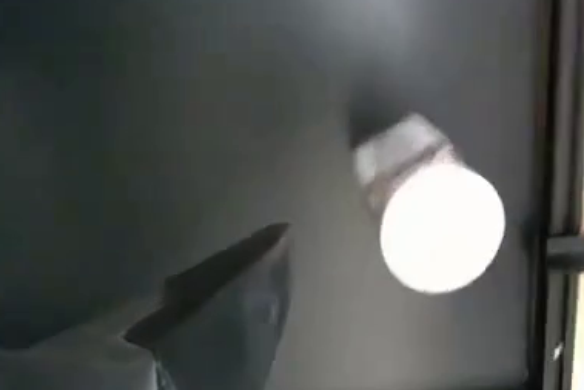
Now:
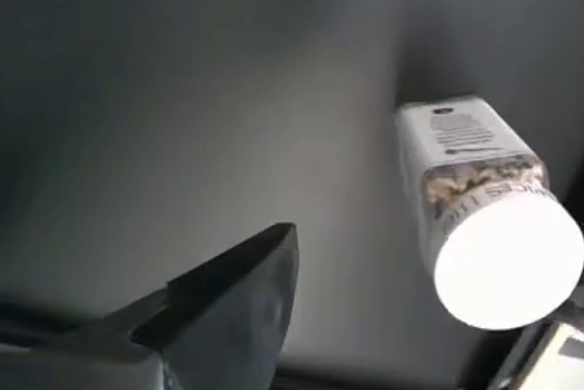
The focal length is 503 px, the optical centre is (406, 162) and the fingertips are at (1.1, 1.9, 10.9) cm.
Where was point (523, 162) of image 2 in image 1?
[435, 147]
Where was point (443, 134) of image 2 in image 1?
[383, 153]
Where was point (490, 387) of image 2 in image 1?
[547, 361]
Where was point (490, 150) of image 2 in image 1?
[413, 149]
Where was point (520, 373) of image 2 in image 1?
[566, 337]
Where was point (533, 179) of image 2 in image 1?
[446, 156]
